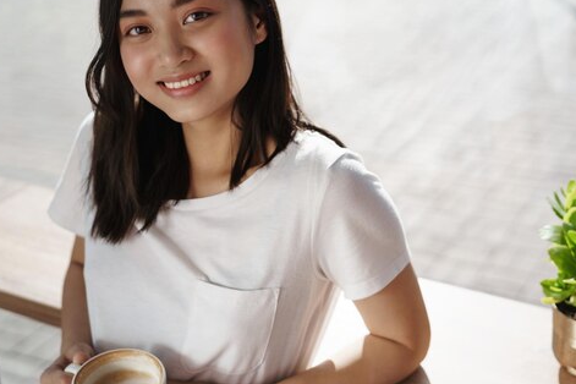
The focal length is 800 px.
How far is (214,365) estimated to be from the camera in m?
1.31

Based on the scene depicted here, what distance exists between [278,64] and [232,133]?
0.47 ft

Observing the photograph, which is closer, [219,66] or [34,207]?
[219,66]

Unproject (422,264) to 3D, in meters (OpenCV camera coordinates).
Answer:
(0.52, 0.28, 3.08)

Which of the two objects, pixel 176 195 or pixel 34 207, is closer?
pixel 176 195

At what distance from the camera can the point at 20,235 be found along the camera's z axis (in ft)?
6.21

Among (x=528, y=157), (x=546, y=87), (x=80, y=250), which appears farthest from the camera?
(x=546, y=87)

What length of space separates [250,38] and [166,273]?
1.37ft

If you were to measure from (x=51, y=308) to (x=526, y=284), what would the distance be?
74.7 inches

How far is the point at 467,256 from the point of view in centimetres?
309

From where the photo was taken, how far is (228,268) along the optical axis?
130 cm

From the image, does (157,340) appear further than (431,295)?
No

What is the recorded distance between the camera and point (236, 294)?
1262mm

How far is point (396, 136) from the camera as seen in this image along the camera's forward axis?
4.07 metres

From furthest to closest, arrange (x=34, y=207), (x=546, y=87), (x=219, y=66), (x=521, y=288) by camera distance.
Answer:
1. (x=546, y=87)
2. (x=521, y=288)
3. (x=34, y=207)
4. (x=219, y=66)

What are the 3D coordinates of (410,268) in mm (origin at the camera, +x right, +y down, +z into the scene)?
(194, 121, 1268)

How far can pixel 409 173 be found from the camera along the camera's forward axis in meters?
3.70

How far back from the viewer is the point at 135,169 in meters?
1.42

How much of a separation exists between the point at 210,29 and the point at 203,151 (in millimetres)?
267

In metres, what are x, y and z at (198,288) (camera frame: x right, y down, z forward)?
(-0.14, 0.16, 1.30)

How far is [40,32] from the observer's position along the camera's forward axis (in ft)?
20.0

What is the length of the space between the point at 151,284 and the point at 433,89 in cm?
346

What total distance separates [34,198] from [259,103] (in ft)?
3.19
